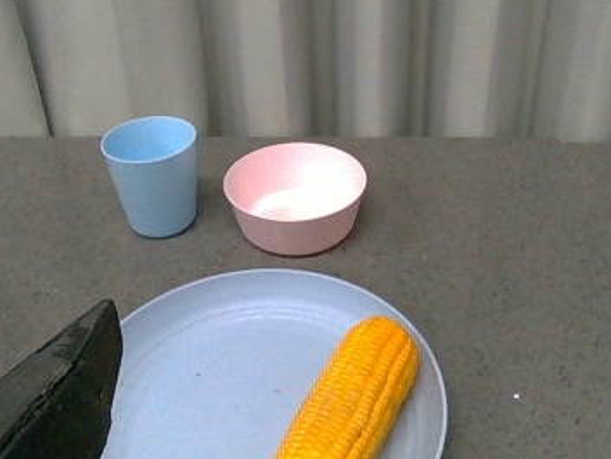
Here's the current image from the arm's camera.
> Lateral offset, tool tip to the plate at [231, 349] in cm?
I need to move sideways to line up with the plate, and the move is 7.8 centimetres to the left.
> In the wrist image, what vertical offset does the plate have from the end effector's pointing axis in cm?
The gripper's vertical error to the plate, expressed in its own frame, is 27.4 centimetres down.
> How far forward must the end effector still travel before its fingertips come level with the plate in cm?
The gripper's remaining advance to be level with the plate is 26.5 centimetres.
